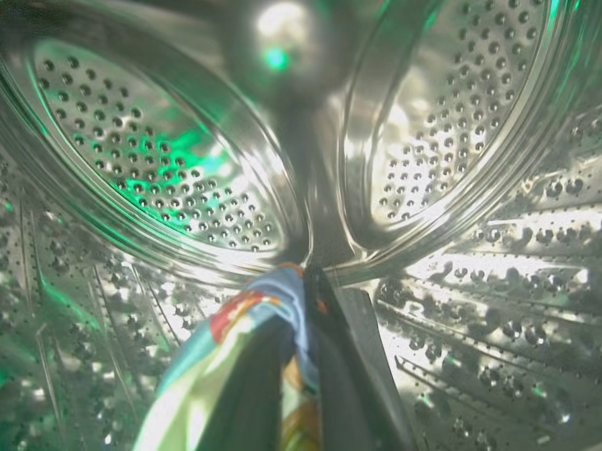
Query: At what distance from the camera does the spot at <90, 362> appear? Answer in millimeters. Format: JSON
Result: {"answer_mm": 224}
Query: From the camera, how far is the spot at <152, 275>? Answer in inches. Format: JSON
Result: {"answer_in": 12.2}
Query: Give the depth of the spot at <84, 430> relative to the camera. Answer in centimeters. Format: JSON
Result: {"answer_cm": 19.2}
